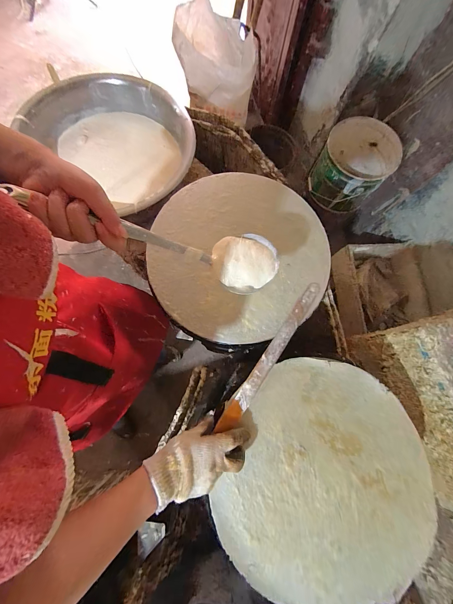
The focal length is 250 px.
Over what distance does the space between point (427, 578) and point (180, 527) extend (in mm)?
744

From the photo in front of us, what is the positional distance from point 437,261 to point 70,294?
1422 mm

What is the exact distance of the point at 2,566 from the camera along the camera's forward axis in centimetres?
16.2

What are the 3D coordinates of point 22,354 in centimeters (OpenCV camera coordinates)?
(-20.7, 5.3, 24.8)

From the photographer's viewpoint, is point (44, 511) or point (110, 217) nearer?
point (44, 511)

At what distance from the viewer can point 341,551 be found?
40.2 centimetres

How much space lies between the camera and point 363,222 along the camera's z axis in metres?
1.40

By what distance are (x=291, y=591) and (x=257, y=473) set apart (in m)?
0.17

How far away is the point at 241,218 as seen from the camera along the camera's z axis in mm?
534

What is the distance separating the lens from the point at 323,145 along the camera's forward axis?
1.38 m

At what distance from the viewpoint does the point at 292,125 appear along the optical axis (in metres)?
1.49

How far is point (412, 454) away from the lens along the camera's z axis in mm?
442

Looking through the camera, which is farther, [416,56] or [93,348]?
[416,56]

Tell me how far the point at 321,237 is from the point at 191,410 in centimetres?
46.6

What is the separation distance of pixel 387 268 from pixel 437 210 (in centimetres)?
32.8

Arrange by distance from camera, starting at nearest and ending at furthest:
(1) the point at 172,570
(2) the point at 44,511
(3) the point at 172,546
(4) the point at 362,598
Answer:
(2) the point at 44,511, (4) the point at 362,598, (1) the point at 172,570, (3) the point at 172,546

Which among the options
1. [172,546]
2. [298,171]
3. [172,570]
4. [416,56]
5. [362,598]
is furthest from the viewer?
[298,171]

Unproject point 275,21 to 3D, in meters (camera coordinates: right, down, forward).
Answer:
(0.256, -1.480, 1.297)

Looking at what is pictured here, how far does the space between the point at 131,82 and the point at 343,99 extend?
101.1 centimetres

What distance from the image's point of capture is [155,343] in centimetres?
78.2

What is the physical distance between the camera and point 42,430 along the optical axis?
225mm

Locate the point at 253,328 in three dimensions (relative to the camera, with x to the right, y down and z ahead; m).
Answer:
(0.054, 0.052, 0.489)
